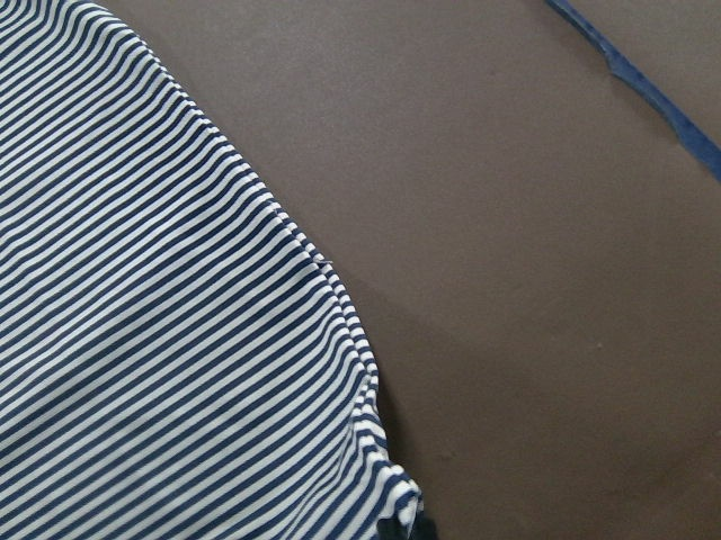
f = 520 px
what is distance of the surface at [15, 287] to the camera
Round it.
25 centimetres.
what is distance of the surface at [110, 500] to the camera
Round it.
22 centimetres.
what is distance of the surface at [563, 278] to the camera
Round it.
22 centimetres.
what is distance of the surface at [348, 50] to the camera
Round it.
25 centimetres.
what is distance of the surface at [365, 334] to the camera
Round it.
22 centimetres.
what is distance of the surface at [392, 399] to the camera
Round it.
22 centimetres.
